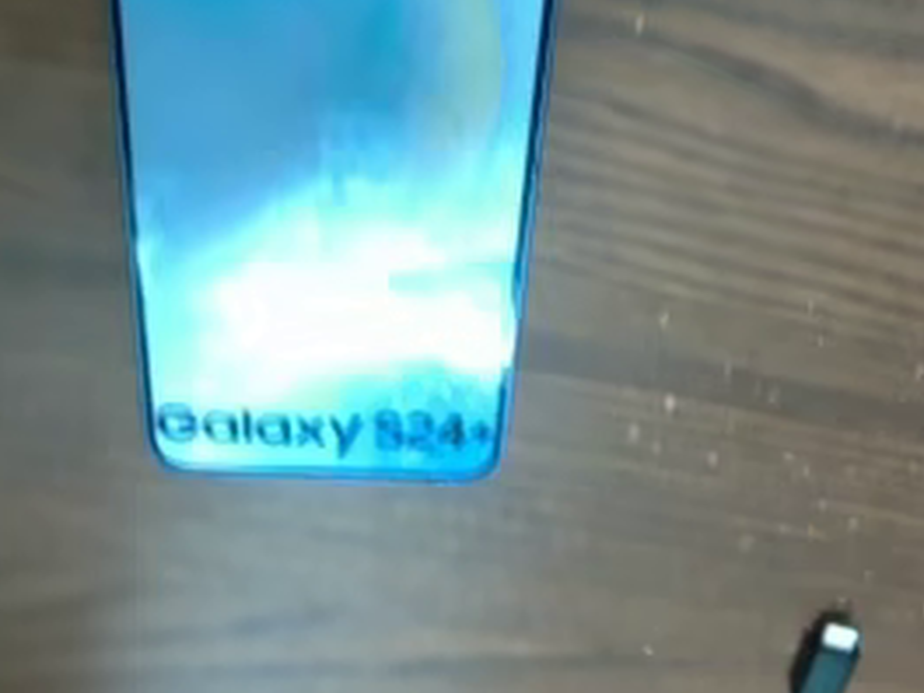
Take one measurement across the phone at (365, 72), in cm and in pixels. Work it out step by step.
Real span ≈ 7.4 cm
Opposite edges: (120, 70), (547, 74)
Span in the image = √((547 − 120)² + (74 − 70)²) = 427 px
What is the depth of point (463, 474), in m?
0.241
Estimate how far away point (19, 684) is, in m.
0.290
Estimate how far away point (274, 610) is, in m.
0.277
